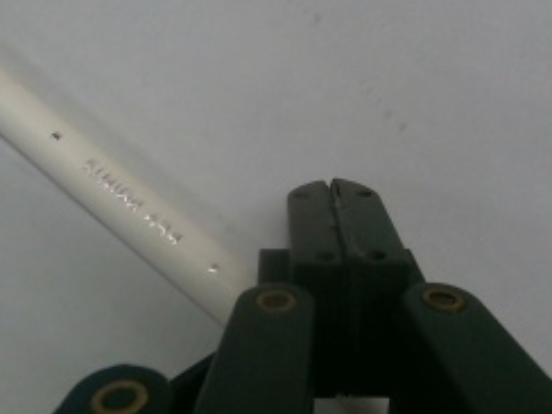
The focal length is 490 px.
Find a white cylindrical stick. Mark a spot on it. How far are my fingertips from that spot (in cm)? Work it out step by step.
Where the fingertips would meet: at (323, 222), depth ≈ 11.2 cm
White cylindrical stick: at (145, 222), depth ≈ 11.3 cm
Forward = object depth − fingertip depth = 11.3 − 11.2 = 0.1 cm
Right of the fingertips ≈ -4.1 cm
Down from the fingertips ≈ 0.0 cm
Distance = √(forward² + right² + down²) = √(0.1² + (-4.1)² + 0.0²) = 4.1 cm
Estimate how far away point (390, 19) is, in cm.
12.4
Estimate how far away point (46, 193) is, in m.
0.12
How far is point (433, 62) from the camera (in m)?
0.12
